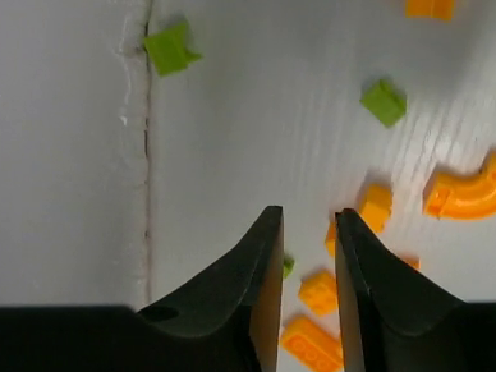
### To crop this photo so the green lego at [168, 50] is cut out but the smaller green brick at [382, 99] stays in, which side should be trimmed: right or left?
Left.

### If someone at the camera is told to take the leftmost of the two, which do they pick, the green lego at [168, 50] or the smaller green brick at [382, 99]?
The green lego.

